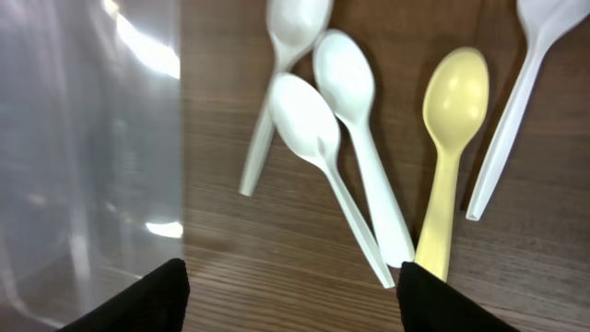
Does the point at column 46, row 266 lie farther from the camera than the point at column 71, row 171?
yes
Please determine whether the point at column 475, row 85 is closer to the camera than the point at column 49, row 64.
yes
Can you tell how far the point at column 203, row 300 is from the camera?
27.1cm
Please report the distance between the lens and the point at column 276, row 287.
24.5cm
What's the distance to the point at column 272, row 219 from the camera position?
23.1cm
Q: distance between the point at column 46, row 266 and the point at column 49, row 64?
21.4cm
